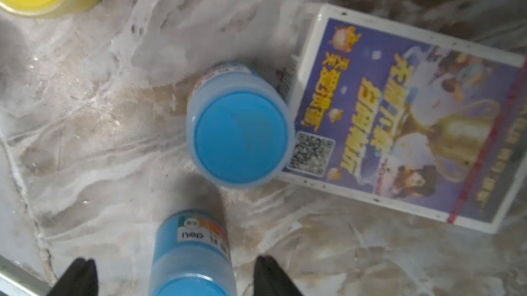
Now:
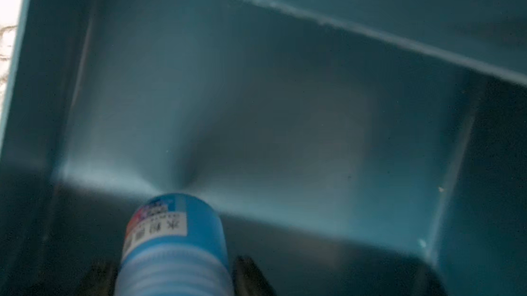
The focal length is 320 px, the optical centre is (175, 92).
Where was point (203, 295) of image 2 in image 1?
moved
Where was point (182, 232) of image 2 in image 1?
moved
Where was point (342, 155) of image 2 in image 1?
out of view
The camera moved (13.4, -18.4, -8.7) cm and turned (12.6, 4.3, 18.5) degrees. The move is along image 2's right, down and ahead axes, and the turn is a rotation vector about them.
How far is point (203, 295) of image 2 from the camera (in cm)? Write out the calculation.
In image 1: it moved, so can't triangulate
Depth ≈ 7.3 cm
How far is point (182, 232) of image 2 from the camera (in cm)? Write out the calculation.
In image 1: it moved, so can't triangulate
Depth ≈ 8.8 cm
